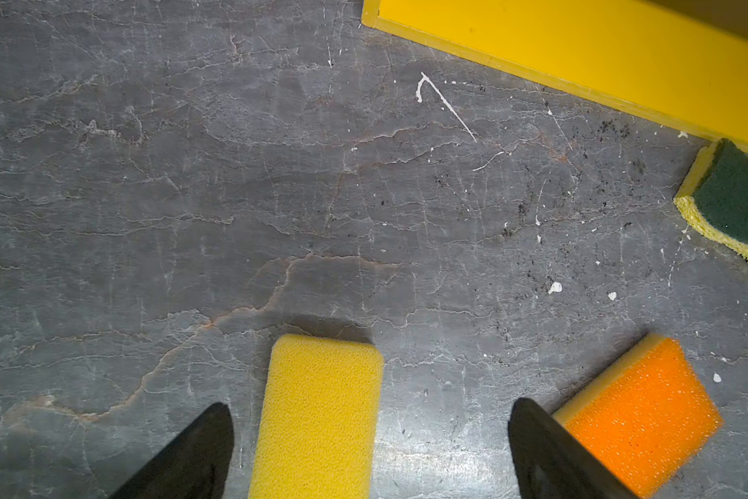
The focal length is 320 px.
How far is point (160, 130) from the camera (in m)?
0.229
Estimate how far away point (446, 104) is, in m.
0.268
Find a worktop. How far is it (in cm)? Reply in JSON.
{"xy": [111, 166], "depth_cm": 22.1}
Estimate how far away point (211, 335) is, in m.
0.215
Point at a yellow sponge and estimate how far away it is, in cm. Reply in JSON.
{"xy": [315, 436], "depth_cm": 19.1}
